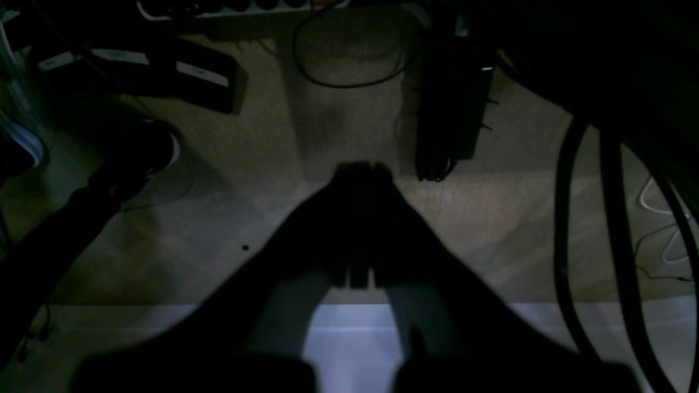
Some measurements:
At which pixel can you see a black box, and how far away, in mm?
<454, 108>, 591 millimetres
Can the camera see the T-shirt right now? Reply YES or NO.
NO
